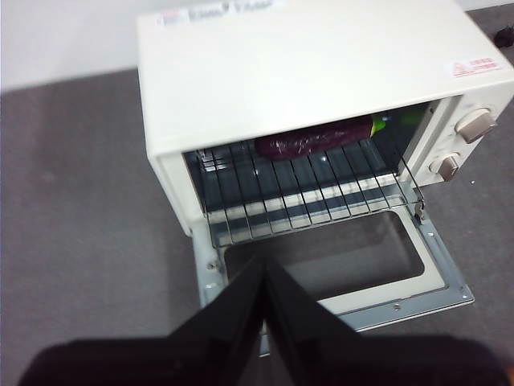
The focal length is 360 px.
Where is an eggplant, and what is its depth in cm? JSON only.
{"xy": [313, 141], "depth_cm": 42.9}
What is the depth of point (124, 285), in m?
0.464
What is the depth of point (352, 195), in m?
0.476
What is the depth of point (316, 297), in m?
0.450
